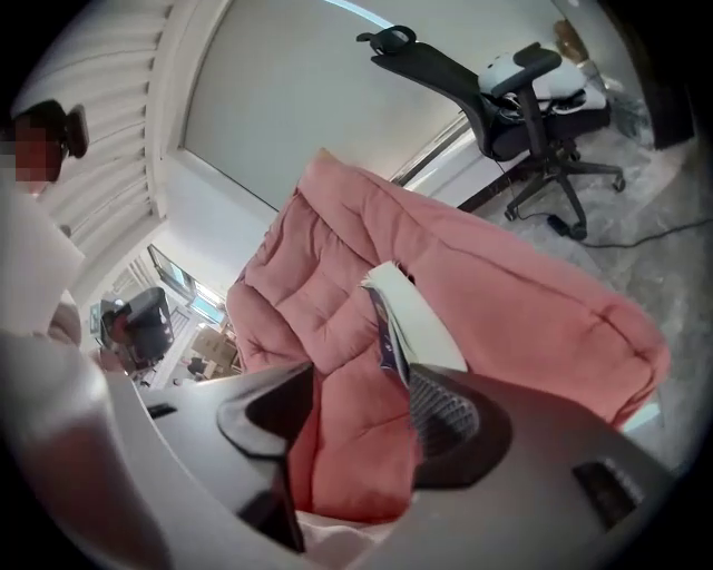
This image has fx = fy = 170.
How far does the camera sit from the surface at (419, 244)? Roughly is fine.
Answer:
The depth of the surface at (419, 244) is 19 cm.
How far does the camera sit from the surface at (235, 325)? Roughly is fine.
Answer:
The depth of the surface at (235, 325) is 48 cm.
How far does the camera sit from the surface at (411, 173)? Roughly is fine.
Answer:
The depth of the surface at (411, 173) is 103 cm.
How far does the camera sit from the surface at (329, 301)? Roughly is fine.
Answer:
The depth of the surface at (329, 301) is 48 cm.
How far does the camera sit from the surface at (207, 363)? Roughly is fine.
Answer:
The depth of the surface at (207, 363) is 204 cm.
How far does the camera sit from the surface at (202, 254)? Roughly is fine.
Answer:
The depth of the surface at (202, 254) is 177 cm.
